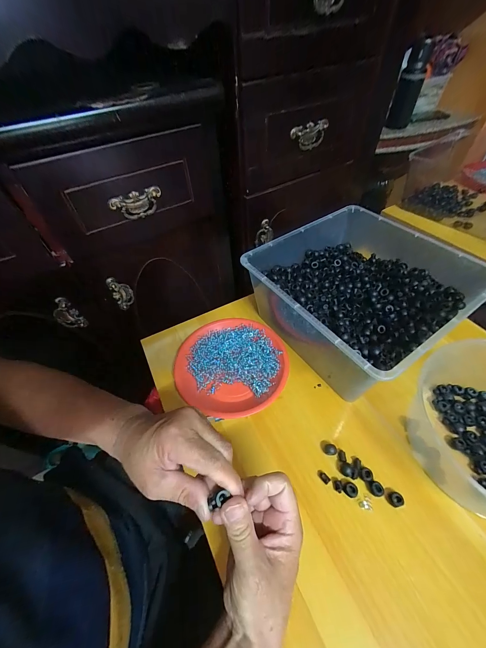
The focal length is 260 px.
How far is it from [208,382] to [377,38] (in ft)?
2.281

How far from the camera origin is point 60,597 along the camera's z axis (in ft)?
0.744

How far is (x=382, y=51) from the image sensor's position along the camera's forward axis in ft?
1.633

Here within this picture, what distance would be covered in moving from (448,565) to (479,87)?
1.765 m

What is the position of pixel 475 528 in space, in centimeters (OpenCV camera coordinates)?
(27.7, 24.3, 30.9)

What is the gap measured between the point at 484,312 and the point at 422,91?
102.3 cm

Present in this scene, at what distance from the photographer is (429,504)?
0.329 m

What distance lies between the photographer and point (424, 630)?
0.891 feet

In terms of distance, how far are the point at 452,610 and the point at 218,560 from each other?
25.5 cm

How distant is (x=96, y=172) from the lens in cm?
39.9

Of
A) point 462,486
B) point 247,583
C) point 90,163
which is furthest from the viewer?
point 90,163

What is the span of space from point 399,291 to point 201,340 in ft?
1.260

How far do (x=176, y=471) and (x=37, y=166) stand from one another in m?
0.438

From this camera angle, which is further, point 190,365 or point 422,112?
point 422,112

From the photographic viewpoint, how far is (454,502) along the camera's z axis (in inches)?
12.95

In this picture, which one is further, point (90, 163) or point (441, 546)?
point (90, 163)

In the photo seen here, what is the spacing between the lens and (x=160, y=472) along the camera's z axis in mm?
234

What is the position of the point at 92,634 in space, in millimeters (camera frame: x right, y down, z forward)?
(-141, 291, 243)

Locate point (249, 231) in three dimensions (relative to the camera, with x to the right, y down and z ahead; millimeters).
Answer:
(15, -217, 610)

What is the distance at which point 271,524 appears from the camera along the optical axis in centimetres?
23.8

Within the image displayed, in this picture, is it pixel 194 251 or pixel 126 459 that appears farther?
pixel 194 251

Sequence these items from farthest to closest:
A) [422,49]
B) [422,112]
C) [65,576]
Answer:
1. [422,112]
2. [422,49]
3. [65,576]

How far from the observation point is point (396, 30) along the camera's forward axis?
482mm
